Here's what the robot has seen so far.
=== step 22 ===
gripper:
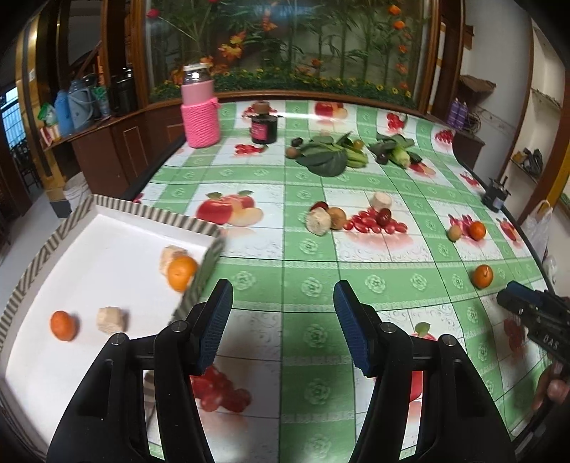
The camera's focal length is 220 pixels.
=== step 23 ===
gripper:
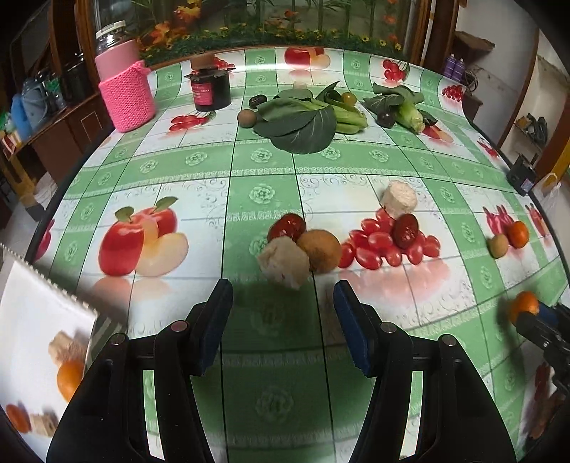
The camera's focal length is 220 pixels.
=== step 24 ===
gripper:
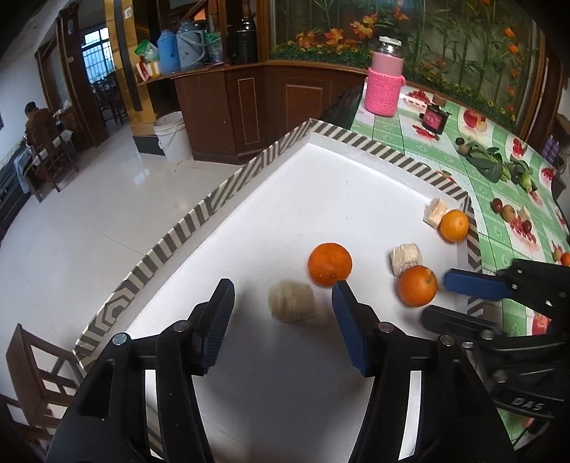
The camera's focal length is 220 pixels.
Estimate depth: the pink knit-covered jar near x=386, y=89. 34.8 cm
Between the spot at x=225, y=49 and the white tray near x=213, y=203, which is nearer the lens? the white tray near x=213, y=203
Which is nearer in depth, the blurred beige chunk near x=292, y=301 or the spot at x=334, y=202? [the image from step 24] the blurred beige chunk near x=292, y=301
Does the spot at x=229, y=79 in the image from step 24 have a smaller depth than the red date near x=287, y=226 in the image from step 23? no
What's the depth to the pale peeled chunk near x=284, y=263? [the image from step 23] 11.5 cm
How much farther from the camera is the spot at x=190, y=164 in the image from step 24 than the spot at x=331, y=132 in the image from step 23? 137.5 cm
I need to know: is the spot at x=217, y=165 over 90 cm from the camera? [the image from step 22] no
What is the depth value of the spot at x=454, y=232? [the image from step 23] 15.9 cm
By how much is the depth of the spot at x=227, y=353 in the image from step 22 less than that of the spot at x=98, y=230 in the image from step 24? 103.2 cm
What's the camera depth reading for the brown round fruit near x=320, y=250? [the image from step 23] 12.3 cm
